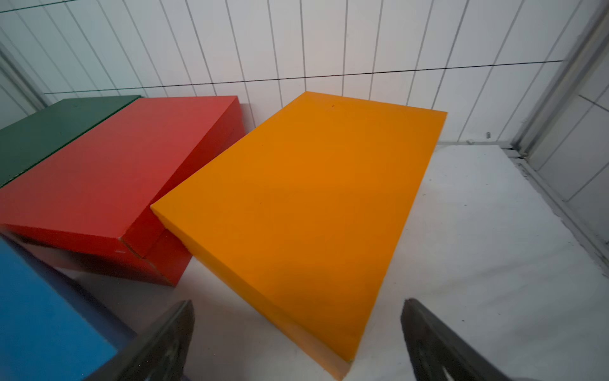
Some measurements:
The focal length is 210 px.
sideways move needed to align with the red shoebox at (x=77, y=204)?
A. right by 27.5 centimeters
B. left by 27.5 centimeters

B

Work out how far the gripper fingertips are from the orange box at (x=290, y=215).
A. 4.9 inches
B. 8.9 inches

A

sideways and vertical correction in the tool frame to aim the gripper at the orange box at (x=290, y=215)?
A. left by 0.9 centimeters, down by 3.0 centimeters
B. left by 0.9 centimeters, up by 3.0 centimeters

A

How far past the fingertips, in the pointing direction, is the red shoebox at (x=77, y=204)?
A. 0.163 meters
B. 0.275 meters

A

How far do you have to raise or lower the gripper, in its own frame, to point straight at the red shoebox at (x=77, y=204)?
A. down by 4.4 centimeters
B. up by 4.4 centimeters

A

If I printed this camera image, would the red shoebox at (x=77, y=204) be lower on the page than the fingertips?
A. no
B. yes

A

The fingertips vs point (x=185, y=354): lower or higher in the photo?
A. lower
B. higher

B

